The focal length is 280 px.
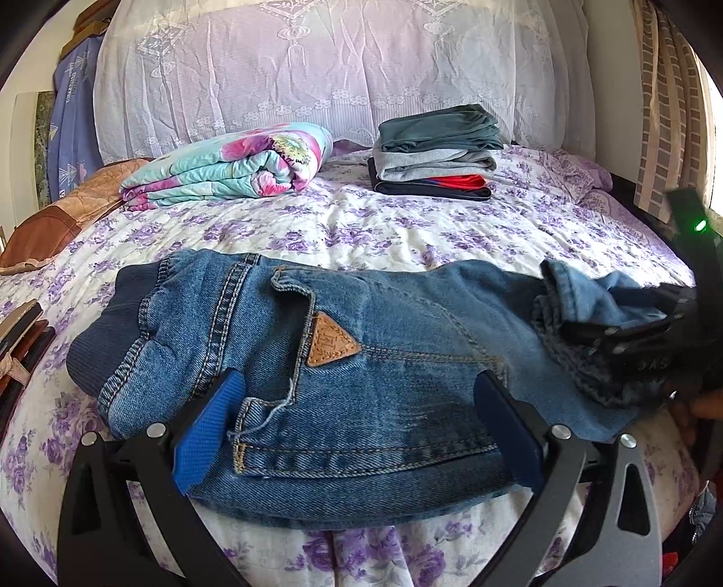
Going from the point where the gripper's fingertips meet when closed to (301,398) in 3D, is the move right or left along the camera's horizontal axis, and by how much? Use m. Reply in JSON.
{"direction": "left", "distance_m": 0.021}

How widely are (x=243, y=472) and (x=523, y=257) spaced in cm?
33.0

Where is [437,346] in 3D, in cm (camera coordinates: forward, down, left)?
(12.8, 2.4, -3.7)

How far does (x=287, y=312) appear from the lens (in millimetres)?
122

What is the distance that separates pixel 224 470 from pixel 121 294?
10.6 centimetres

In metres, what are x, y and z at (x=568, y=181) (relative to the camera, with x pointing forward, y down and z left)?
(0.655, -0.375, -0.679)

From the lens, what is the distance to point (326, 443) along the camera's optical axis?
0.089m

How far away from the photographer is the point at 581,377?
117 millimetres

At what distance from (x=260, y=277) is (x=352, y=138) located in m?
0.782

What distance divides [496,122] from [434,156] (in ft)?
0.566

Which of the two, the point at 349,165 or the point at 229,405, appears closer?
the point at 229,405

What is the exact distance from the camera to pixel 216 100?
2.008 feet

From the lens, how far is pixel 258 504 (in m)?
0.071

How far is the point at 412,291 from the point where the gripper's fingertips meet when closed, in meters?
0.066

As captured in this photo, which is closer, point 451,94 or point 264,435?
point 264,435

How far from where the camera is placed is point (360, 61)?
1.970 ft

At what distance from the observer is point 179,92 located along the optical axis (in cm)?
55.6

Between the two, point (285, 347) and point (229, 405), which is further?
point (285, 347)

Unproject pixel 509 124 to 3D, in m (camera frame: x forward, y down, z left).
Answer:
(0.652, -0.537, -0.470)

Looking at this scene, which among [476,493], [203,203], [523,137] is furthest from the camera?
[523,137]

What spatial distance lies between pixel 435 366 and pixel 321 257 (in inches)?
6.72

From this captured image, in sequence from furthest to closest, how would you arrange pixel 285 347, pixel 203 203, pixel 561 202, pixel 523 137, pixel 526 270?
pixel 523 137
pixel 561 202
pixel 203 203
pixel 526 270
pixel 285 347

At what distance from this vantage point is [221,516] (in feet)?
0.235

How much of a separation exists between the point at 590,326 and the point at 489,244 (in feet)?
0.645

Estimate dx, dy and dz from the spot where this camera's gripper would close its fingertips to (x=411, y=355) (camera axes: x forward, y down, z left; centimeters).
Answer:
(-1.0, -0.9, -2.4)

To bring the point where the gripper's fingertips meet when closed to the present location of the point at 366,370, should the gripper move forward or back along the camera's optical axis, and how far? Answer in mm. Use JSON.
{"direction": "back", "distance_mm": 21}

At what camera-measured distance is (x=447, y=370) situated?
118 mm
